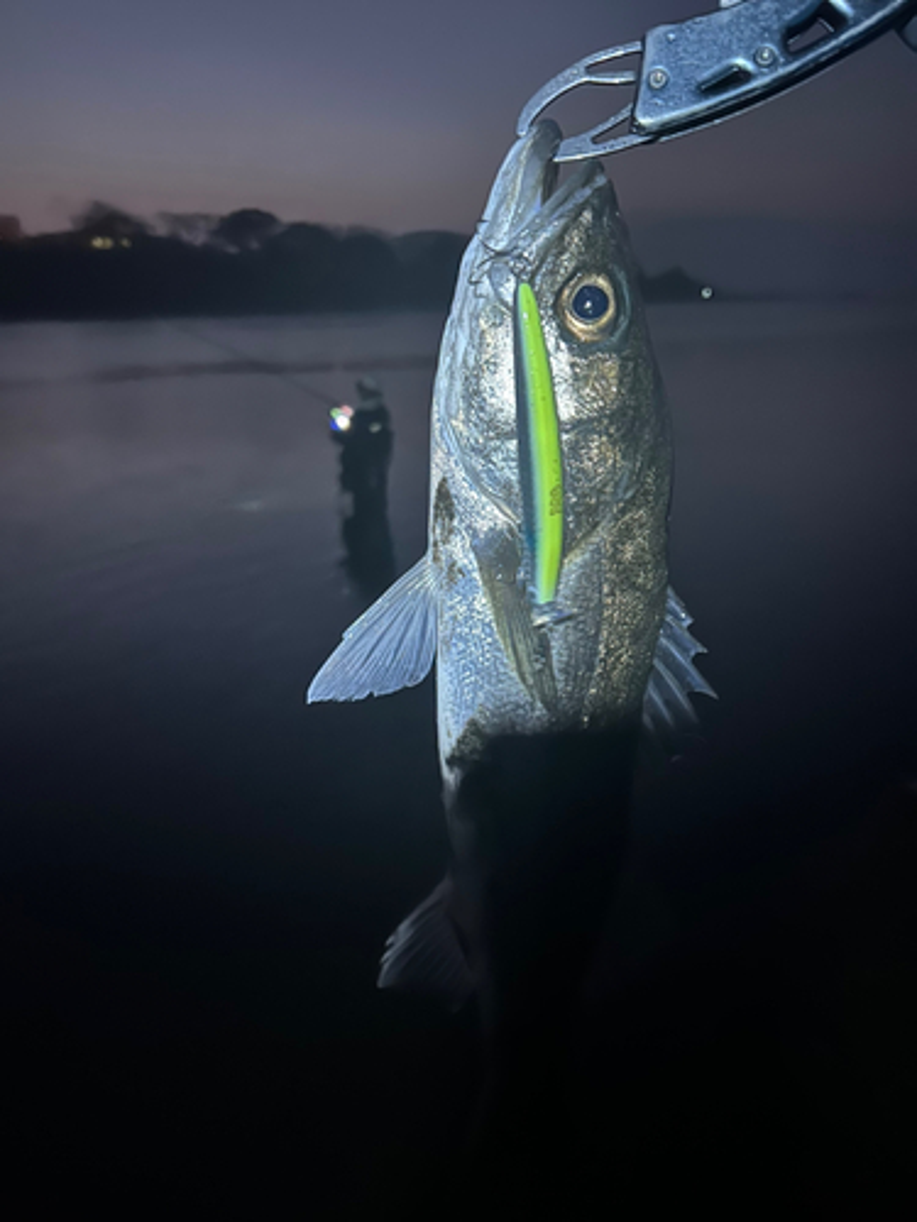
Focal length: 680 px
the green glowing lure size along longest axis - 12.5 cm
